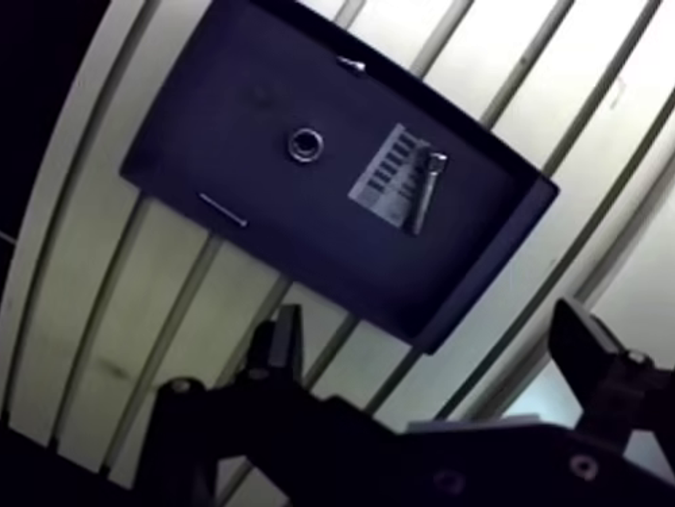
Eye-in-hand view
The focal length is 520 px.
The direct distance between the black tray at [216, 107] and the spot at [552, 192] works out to 19.2 centimeters.
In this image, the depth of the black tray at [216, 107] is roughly 27.4 centimeters.
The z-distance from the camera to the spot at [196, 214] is 27.8 centimeters.
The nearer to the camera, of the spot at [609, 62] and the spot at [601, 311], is the spot at [609, 62].
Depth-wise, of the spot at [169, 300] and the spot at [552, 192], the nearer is the spot at [552, 192].
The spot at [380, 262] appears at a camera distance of 30.8 centimeters.
